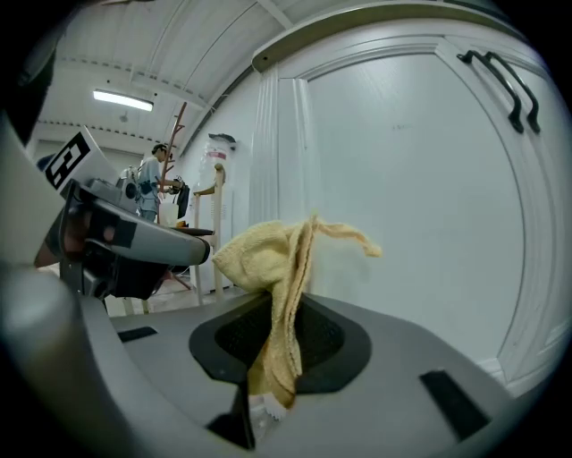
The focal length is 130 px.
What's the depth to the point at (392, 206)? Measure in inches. Its depth is about 3.6 in.
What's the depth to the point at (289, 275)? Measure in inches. Its depth is about 3.6 in.
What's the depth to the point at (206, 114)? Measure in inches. Its depth is about 77.4 in.
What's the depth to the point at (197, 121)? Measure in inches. Its depth is about 83.1 in.
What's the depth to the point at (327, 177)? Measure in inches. Its depth is about 4.8 in.
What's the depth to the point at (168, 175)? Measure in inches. Its depth is about 109.4 in.
